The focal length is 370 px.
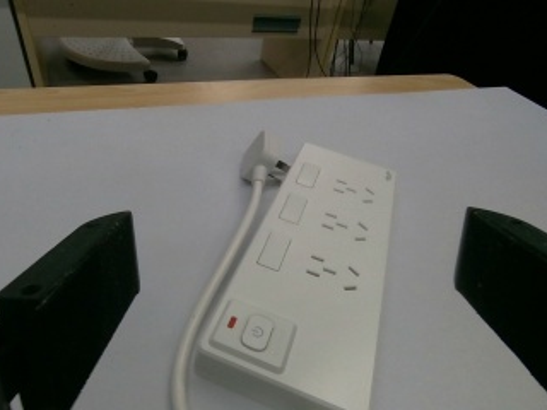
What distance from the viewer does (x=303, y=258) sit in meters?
0.23

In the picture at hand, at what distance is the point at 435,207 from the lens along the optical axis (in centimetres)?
33.9

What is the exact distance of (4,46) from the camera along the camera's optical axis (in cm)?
109.5

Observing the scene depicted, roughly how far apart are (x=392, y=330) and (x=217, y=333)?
11.5cm

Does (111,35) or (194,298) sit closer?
(194,298)

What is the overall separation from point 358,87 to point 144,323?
0.47m

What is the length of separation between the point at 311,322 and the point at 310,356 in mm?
20

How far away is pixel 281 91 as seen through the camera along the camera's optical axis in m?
0.50

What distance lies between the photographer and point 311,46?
163.0 centimetres

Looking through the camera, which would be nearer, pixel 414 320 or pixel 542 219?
pixel 414 320

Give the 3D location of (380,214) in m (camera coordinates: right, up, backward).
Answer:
(0.079, -0.007, -0.278)

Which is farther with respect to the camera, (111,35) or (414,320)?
(111,35)

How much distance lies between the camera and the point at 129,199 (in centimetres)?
27.5

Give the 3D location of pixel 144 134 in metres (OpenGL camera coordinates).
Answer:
(-0.121, 0.066, -0.341)

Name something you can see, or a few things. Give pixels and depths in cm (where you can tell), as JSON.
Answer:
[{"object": "plug", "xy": [262, 158], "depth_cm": 29.8}, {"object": "strip", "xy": [329, 257], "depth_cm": 23.6}, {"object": "cable", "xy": [219, 272]}]

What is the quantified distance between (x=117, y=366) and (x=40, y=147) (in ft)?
0.68

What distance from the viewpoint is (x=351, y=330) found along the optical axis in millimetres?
200

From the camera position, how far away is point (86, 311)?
73 mm
